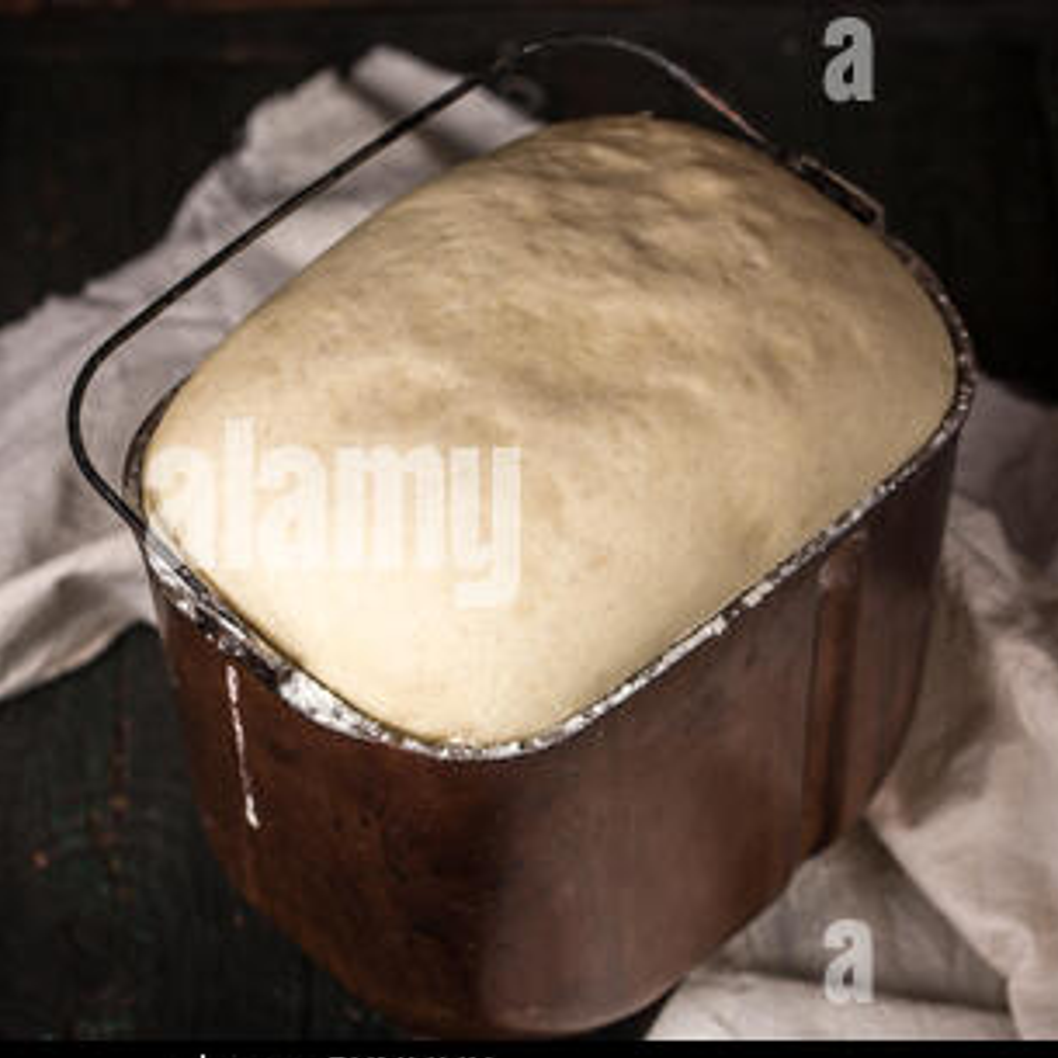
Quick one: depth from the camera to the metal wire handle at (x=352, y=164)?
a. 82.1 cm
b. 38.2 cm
a

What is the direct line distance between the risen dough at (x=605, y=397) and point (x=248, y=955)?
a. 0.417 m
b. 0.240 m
b

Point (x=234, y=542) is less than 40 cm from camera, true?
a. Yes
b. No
b

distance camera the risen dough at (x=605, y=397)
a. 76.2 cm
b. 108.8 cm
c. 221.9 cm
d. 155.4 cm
a

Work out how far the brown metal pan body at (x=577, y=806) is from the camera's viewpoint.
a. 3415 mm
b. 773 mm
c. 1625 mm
b

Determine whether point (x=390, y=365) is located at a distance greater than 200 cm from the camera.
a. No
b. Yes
a

